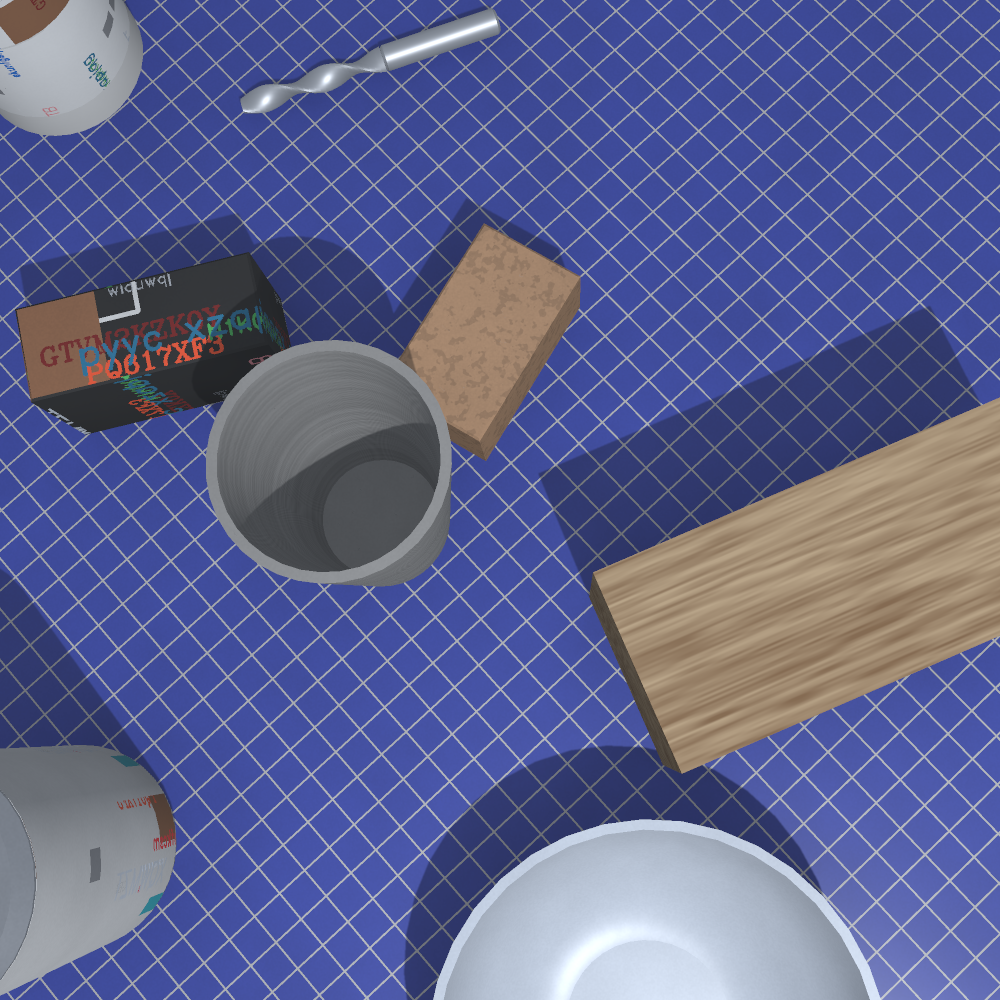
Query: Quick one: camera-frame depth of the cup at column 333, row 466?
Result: Estimated at 0.429 meters.
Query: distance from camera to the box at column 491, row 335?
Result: It's about 0.416 meters away.
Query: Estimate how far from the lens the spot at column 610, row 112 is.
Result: It's roughly 0.463 meters from the lens.
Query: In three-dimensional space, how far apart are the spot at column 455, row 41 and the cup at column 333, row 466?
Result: About 0.164 meters.
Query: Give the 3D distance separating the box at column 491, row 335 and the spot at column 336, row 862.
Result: Close to 0.182 meters.
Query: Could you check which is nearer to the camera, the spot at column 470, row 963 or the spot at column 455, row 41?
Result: It looks like the spot at column 470, row 963 is nearer.
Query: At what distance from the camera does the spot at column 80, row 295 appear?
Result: Somewhere near 0.410 meters.
